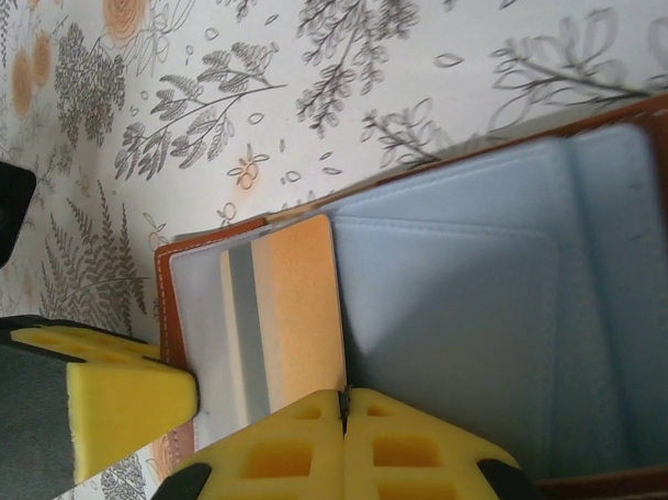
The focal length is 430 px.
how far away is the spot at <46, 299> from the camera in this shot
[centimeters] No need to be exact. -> 27
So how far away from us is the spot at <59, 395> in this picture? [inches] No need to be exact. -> 5
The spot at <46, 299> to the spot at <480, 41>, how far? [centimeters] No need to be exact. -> 29
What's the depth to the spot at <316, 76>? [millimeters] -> 110
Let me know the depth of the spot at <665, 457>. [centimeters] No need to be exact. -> 7
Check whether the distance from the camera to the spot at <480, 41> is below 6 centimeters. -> No.
